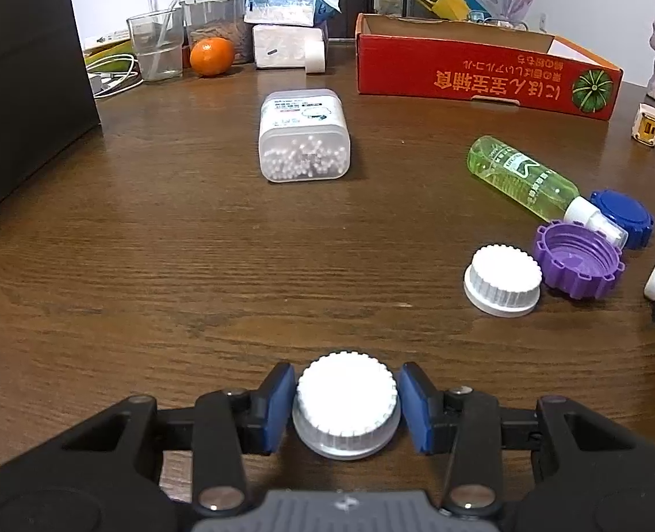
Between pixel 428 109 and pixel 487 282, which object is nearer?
pixel 487 282

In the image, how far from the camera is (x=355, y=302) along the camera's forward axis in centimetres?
21.2

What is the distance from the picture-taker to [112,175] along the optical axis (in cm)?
33.2

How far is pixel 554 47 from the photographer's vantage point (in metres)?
0.568

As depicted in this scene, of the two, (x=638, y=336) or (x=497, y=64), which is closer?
(x=638, y=336)

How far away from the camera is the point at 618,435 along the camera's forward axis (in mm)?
70

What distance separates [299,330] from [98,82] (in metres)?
0.574

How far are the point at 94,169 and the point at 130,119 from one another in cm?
12.9

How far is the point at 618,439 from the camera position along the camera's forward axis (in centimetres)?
6.9

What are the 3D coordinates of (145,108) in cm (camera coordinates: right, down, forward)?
(-22.4, -19.1, 46.8)

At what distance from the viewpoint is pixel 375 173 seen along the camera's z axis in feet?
1.030

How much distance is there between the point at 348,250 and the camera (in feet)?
0.799

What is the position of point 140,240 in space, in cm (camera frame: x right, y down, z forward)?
(-12.0, -1.6, 25.8)

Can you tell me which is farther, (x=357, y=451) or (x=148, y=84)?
(x=148, y=84)

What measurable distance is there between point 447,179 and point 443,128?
10.6 centimetres

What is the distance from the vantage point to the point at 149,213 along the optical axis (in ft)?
0.925

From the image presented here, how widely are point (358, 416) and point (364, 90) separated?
1.341 ft
